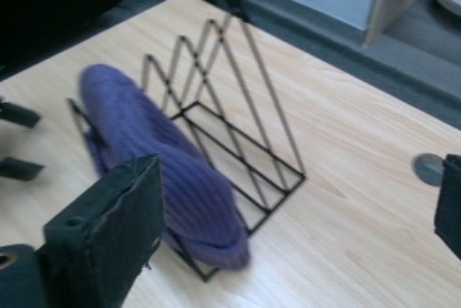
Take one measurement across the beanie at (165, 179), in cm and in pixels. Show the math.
Real span: about 20.5 cm
Opposite edges: (78, 88), (248, 265)
Apparent span = sqrt((248 - 78)^2 + (265 - 88)^2) = 245 px
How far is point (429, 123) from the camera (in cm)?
44.9
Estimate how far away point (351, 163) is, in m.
0.406
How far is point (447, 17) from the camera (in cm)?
167.0
